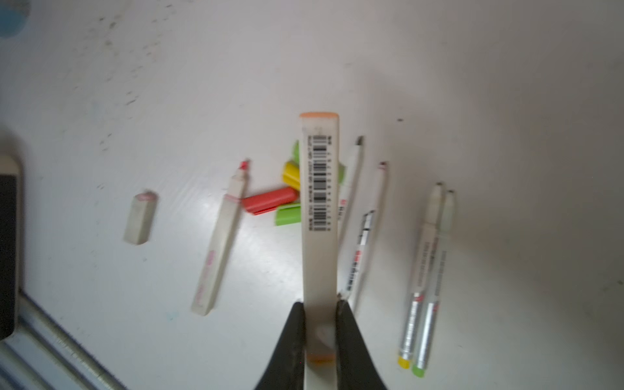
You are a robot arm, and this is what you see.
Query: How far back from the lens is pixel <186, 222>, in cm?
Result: It's roughly 18.2 cm from the lens.
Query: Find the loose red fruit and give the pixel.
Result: No loose red fruit in view, so I can't say.
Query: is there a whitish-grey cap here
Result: Yes.
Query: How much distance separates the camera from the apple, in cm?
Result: I don't see an apple.
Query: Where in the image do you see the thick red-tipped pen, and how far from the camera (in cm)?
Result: <220, 243>, 17.4 cm
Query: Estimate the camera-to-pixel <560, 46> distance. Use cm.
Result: I'd estimate 15.1 cm.
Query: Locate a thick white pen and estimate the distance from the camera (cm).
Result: <320, 188>, 7.8 cm
